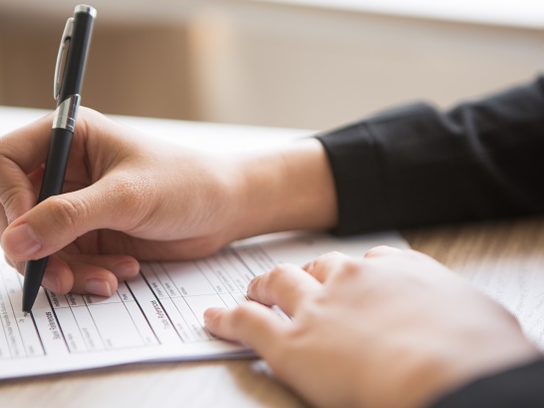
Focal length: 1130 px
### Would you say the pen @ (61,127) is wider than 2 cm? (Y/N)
N

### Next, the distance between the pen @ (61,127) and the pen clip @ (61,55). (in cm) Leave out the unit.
3.5

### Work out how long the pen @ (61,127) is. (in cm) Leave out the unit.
13.2

